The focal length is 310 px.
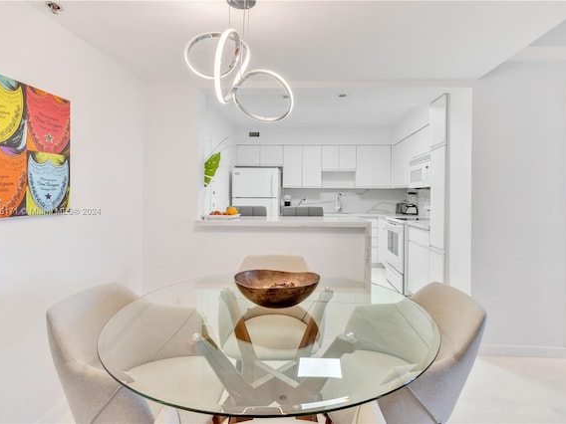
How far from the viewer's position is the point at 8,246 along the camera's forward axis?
4.97 feet

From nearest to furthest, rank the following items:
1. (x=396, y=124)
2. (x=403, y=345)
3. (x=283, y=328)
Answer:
1. (x=403, y=345)
2. (x=283, y=328)
3. (x=396, y=124)

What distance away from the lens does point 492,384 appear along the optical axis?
2.09 m

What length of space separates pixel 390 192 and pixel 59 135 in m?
4.88

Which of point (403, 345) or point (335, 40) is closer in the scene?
point (403, 345)

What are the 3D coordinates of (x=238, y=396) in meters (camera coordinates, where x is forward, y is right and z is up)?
(0.91, -0.13, -0.55)

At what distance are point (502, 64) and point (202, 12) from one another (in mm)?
2322

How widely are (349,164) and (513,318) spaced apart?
3367 mm

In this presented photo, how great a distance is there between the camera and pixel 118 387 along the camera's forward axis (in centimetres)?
101

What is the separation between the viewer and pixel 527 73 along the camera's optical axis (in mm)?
2389

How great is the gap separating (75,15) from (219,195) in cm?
297

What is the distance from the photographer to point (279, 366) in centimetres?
109

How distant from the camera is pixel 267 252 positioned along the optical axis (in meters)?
2.64

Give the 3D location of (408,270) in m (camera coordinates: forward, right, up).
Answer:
(3.77, 1.56, -0.73)

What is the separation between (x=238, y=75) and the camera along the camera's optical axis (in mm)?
1312

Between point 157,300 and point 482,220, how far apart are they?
8.12 ft

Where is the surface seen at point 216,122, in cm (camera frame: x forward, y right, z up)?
(433, -92, 125)

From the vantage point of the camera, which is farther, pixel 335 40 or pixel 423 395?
pixel 335 40

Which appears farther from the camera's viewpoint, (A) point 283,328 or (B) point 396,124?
(B) point 396,124

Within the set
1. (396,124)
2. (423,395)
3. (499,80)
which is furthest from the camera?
(396,124)

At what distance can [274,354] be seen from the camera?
1.19 m

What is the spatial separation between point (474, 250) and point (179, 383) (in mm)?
2398

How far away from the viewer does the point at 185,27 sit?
177cm
